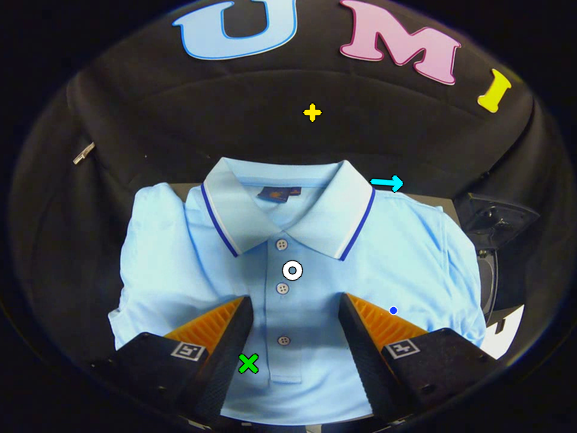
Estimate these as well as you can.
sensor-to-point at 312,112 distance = 47.9 centimetres
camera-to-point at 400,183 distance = 71.0 centimetres
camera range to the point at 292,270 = 13.7 centimetres
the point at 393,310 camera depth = 11.8 centimetres
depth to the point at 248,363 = 10.2 centimetres
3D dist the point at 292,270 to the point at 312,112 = 51.4 centimetres
